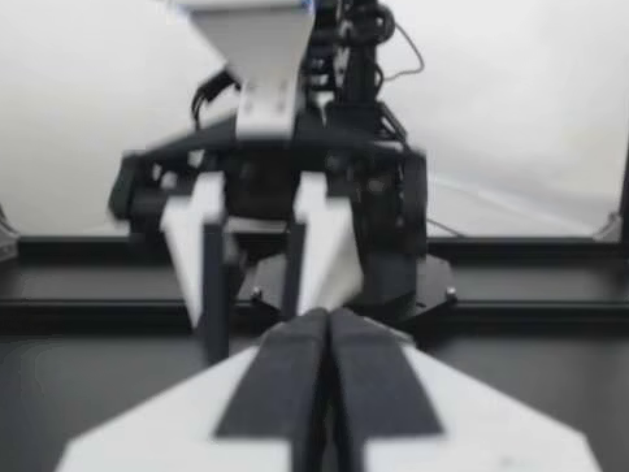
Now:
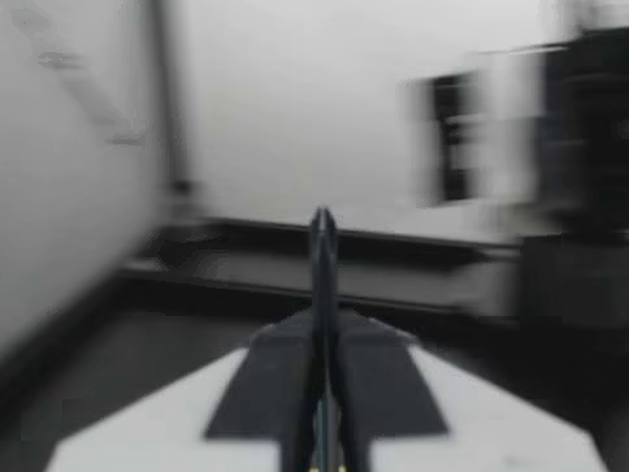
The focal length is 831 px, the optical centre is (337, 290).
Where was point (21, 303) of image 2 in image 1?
out of view
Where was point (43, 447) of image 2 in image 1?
out of view
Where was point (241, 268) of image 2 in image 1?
[48, 284]
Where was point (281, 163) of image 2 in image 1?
[77, 178]
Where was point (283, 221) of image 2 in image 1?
[87, 233]
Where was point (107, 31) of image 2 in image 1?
out of view
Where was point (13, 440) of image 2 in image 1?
out of view
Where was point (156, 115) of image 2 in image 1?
out of view
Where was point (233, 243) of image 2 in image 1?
[38, 260]
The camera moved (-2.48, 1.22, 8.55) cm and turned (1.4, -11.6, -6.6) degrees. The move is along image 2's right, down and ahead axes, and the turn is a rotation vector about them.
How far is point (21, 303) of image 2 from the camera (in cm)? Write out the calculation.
Same point in image 1: out of view, so can't triangulate
Depth ≈ 64.8 cm
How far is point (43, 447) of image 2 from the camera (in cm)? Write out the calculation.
Same point in image 1: out of view, so can't triangulate
Depth ≈ 54.2 cm
